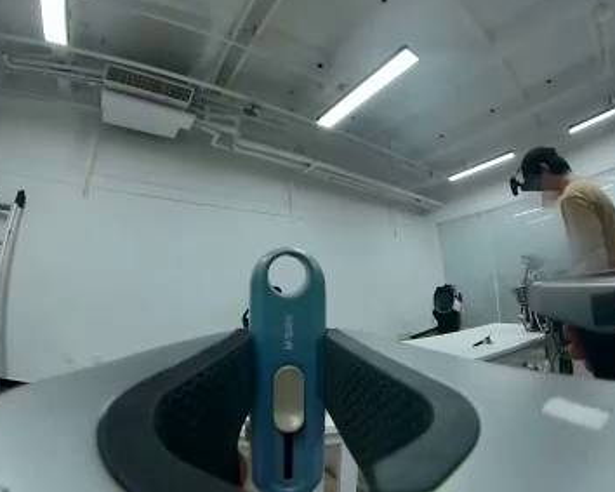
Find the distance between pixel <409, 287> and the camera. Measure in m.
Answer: roughly 3.56 m
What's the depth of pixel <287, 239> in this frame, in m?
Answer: roughly 2.47 m
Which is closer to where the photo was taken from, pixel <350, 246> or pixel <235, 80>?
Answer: pixel <235, 80>
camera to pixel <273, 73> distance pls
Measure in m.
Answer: roughly 1.91 m
